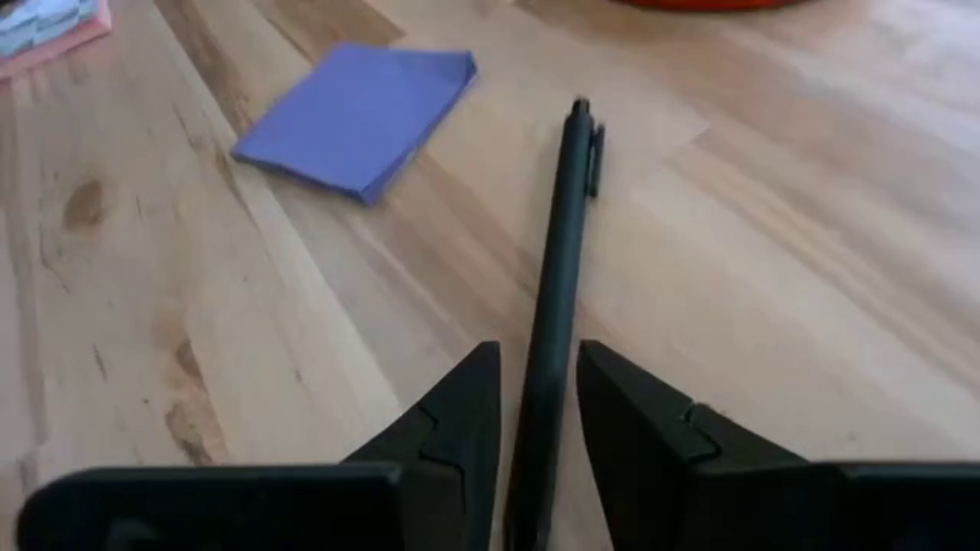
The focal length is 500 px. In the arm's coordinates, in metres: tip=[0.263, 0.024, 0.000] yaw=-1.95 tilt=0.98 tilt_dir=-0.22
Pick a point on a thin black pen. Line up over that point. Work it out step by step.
Thin black pen: at (552, 299)
Going straight down, the gripper lands at: (553, 376)
Gap right in the picture ≈ 0.000 m
Gap up in the picture ≈ 0.021 m
Picture right, in the arm's axes = (cos(yaw), sin(yaw)) = (cos(-1.95), sin(-1.95)) = (-0.370, -0.929)
Picture up, in the arm's axes = (-sin(yaw), cos(yaw)) = (0.929, -0.370)
Move = gap right × picture right + gap up × picture up = 0.000 × (-0.370, -0.929) + 0.021 × (0.929, -0.370) = (0.020, -0.008) m
Goal = tip + move = (0.263, 0.024) + (0.020, -0.008) = (0.283, 0.016) m
Length of the move = √(0.020² + (-0.008)²) = 0.022 m
Lined up already (within 0.02 m)? 0.022 ≥ 0.02, so no
